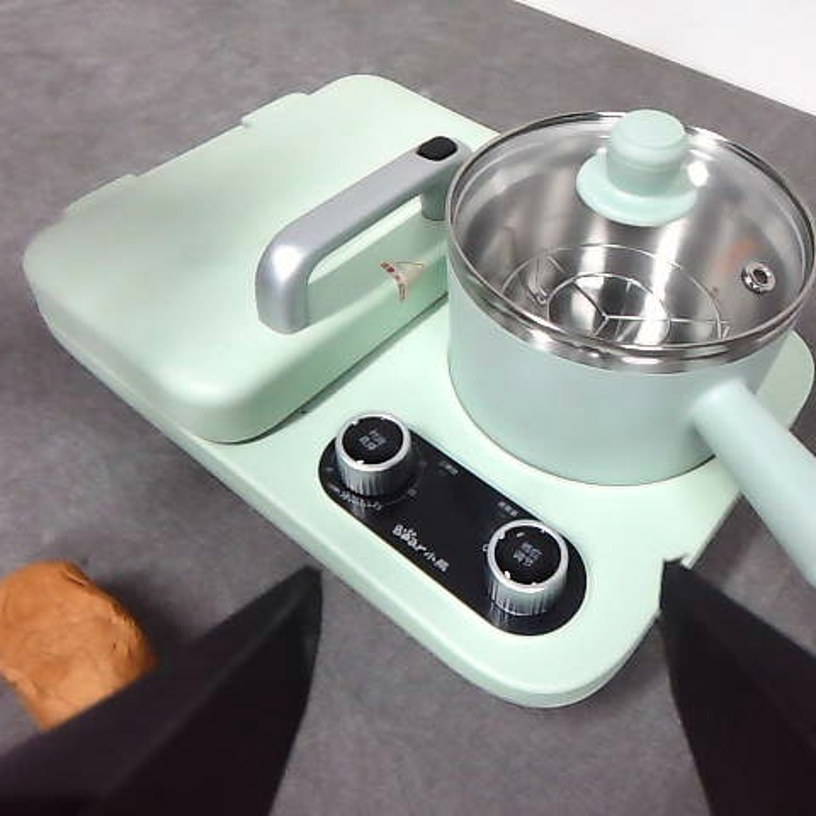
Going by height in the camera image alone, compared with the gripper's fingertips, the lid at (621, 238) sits higher.
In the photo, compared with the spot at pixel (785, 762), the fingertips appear higher.
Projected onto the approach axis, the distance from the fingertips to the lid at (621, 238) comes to 22 cm.
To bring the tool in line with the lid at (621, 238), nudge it right.
